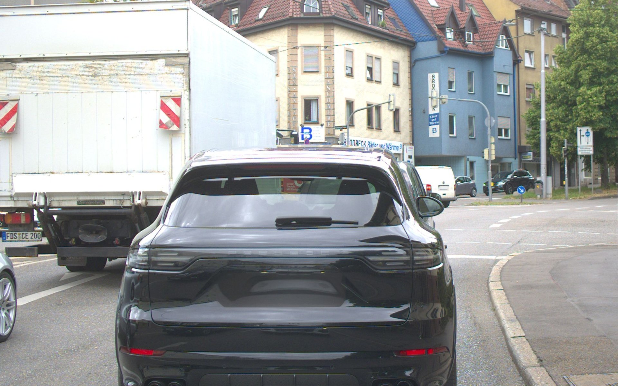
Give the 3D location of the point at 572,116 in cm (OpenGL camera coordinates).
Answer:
(1557, 422, -6456)

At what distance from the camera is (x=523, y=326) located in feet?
32.5

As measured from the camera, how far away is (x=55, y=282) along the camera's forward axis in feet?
47.5

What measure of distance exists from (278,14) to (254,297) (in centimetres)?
6600

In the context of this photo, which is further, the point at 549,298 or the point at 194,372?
the point at 549,298

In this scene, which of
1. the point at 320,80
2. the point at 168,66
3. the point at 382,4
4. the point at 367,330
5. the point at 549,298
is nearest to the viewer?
the point at 367,330

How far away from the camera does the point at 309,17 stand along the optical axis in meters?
68.6

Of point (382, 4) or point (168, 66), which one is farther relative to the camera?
point (382, 4)

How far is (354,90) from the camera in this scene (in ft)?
231

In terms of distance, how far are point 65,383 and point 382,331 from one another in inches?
121

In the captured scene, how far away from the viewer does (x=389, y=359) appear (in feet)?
18.7

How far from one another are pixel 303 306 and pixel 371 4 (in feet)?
225

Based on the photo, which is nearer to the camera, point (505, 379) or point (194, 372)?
point (194, 372)

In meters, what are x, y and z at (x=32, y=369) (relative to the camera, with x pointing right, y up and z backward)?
(-2.06, -1.35, -8.31)

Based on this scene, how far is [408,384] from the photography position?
593 centimetres

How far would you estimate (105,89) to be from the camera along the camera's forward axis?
13.5m

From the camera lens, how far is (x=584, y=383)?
7389 mm

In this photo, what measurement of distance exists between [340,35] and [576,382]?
2467 inches

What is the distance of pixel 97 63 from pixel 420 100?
66086 millimetres

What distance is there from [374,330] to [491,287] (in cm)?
833

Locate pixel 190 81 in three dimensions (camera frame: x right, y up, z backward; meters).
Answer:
(-1.41, 1.30, -13.36)

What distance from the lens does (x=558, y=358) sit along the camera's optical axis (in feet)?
27.3

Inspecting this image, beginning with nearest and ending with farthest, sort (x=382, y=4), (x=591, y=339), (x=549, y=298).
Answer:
(x=591, y=339) < (x=549, y=298) < (x=382, y=4)
